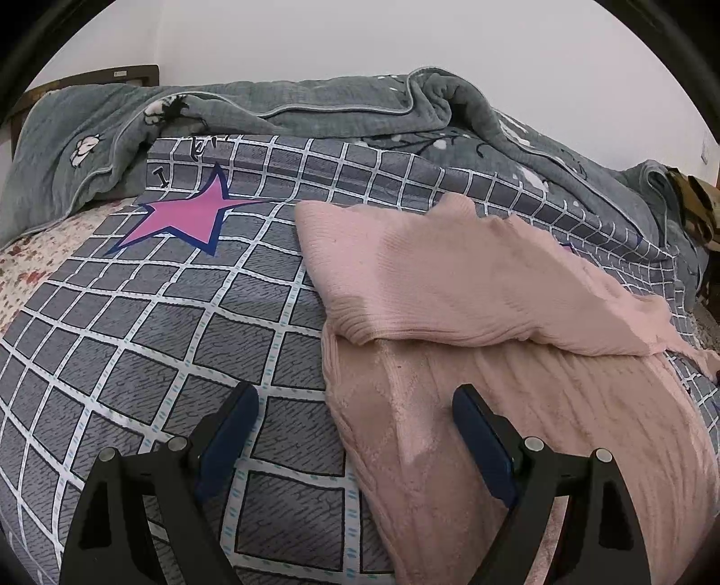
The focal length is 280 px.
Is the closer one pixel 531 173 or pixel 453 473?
pixel 453 473

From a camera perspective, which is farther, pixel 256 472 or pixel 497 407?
pixel 497 407

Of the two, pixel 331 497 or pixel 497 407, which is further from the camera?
pixel 497 407

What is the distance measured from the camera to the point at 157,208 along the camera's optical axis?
0.228m

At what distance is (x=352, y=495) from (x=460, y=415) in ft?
0.166

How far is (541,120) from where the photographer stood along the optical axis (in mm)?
512

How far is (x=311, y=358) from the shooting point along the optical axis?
0.129 m

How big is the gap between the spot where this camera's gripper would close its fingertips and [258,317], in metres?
0.062

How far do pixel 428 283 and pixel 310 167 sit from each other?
0.720ft

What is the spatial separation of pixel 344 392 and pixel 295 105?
367 millimetres

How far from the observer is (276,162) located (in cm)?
27.9

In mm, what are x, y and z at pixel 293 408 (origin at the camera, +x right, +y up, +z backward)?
(-25, -39, -106)

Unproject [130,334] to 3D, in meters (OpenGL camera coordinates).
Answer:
(-0.123, -0.012, -0.114)

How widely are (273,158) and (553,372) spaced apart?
0.334 meters

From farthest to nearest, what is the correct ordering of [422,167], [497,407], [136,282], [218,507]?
[422,167]
[136,282]
[497,407]
[218,507]

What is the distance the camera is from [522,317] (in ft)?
0.462

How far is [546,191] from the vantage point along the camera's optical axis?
32.3 cm

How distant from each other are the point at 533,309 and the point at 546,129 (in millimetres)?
779

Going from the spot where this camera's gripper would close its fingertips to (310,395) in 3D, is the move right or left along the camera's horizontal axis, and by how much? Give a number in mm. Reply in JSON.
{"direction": "left", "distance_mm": 19}

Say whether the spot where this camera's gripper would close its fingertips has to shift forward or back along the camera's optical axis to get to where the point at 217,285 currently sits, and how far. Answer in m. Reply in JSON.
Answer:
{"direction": "forward", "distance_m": 0.025}

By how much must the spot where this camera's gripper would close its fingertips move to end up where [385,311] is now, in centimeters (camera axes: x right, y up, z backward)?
(1.5, 3.6, -0.2)

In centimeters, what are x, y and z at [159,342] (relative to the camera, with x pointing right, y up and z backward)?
(-10.1, -1.5, -11.5)

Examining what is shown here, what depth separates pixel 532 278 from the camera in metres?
0.203

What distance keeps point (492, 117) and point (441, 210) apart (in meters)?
0.220

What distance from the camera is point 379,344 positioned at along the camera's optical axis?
129mm

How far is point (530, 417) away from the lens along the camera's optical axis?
0.340 ft

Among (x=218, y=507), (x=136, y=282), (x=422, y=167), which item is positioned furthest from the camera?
(x=422, y=167)
